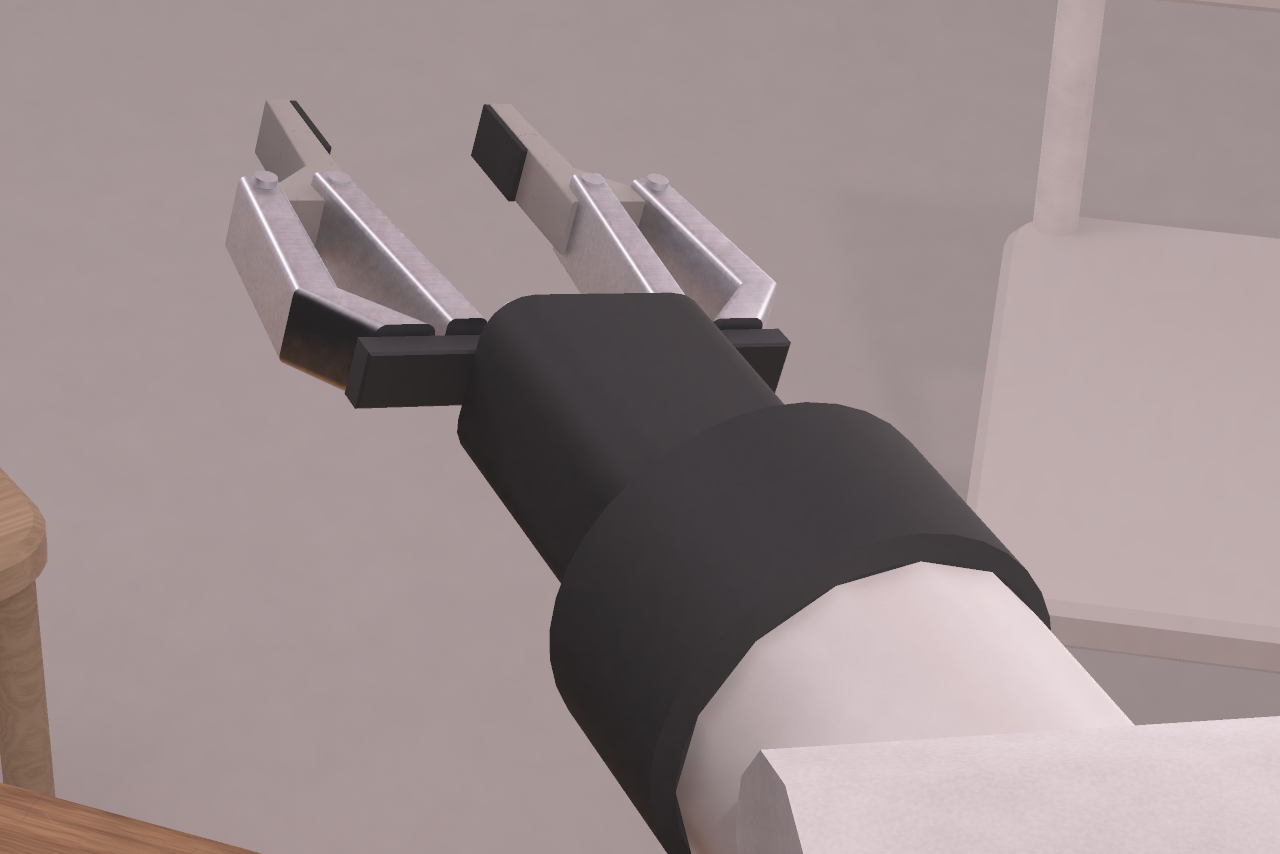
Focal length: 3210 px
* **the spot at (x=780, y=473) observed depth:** 0.5 metres
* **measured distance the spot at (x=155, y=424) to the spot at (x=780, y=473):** 2.2 metres
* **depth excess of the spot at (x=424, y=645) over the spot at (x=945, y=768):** 1.9 metres
